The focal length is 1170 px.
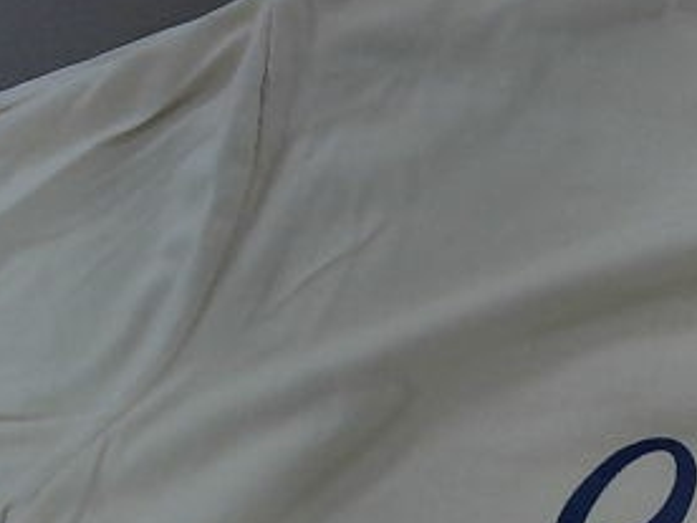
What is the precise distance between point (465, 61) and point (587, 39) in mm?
32

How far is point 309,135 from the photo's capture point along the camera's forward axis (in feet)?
1.044

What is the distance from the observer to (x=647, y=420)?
27.7 cm

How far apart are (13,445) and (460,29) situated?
16.3 centimetres

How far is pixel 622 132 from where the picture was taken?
0.303 m

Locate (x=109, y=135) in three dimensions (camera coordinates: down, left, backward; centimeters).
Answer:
(-3.5, 6.7, -32.9)

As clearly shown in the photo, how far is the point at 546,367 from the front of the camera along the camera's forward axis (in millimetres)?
286

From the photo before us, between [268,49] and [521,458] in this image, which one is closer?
[521,458]

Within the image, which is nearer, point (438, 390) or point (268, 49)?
point (438, 390)

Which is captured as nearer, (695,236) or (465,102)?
(695,236)

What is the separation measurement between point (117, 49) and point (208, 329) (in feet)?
0.299

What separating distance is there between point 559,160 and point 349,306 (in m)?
0.066

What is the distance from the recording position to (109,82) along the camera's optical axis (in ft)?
1.097

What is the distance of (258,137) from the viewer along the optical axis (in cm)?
32.1

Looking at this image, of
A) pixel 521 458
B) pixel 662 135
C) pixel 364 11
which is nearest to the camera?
pixel 521 458

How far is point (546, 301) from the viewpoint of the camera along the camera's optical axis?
0.954 ft

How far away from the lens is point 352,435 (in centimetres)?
28.8

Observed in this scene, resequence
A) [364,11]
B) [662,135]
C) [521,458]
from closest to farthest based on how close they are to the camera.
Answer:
1. [521,458]
2. [662,135]
3. [364,11]

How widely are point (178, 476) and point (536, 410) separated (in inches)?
3.58

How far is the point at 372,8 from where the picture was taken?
1.071ft

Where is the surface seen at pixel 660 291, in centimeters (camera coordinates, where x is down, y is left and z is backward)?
(0.7, -7.7, -28.7)

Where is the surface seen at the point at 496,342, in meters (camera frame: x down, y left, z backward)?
(0.020, -0.037, -0.290)
